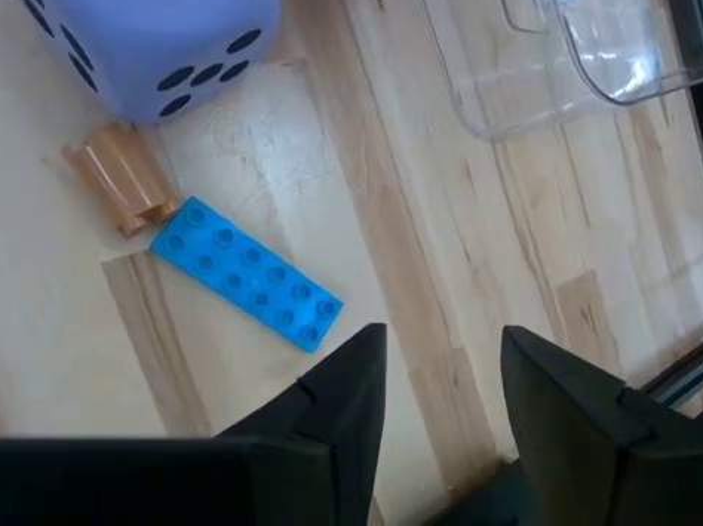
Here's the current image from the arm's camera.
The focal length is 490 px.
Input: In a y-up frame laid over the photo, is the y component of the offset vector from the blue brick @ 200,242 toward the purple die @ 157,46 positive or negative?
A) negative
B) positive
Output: B)
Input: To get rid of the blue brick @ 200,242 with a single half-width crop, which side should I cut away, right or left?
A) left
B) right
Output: A)
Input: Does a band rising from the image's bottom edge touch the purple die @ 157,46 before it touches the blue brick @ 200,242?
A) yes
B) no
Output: B)
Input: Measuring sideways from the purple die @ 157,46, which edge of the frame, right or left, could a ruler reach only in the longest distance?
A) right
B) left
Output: A)
